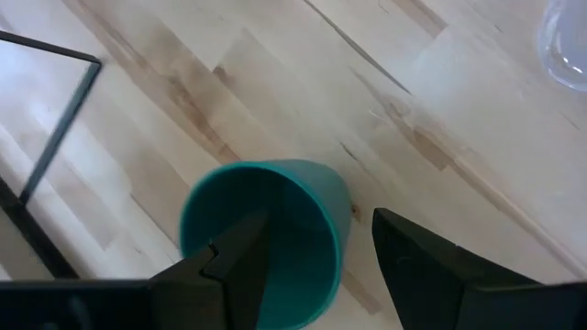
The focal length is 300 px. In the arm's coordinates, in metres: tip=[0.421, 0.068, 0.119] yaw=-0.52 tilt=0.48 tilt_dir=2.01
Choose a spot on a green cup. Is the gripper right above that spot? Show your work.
Green cup: pixel (296, 205)
Spot straight below the gripper: (371, 183)
Gap right in the picture ≈ -0.052 m
Gap up in the picture ≈ -0.018 m
Picture right, in the arm's axes = (cos(yaw), sin(yaw)) = (cos(-0.52), sin(-0.52)) = (0.868, -0.497)
Picture up, in the arm's axes = (-sin(yaw), cos(yaw)) = (0.497, 0.868)
Move = gap right * picture right + gap up * picture up = -0.052 * (0.868, -0.497) + (-0.018) * (0.497, 0.868) = (-0.054, 0.010) m
Target = tip + move = (0.421, 0.068) + (-0.054, 0.010) = (0.367, 0.078) m
Length of the move = sqrt((-0.054)^2 + 0.010^2) = 0.055 m
Lined up (within 0.02 m)? 0.055 >= 0.02, so no
